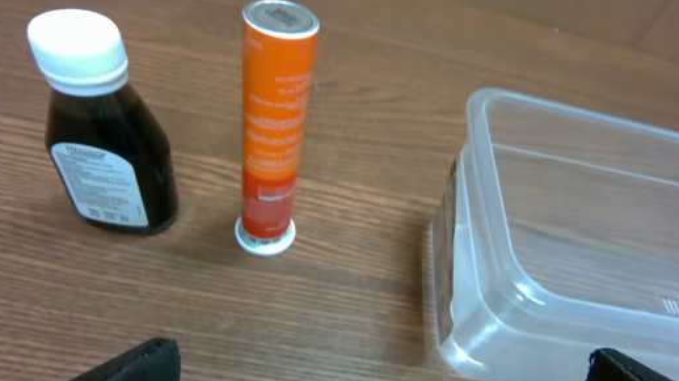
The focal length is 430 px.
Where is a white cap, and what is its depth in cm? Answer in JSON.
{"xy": [75, 41], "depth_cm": 15.6}
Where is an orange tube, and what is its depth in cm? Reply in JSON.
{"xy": [282, 26], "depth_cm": 14.9}
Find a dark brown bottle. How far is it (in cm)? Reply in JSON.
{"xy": [108, 145], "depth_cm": 18.3}
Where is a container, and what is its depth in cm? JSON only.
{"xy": [614, 233], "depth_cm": 33.0}
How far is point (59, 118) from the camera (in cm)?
17.4
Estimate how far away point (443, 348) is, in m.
0.23
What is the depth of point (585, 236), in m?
0.32
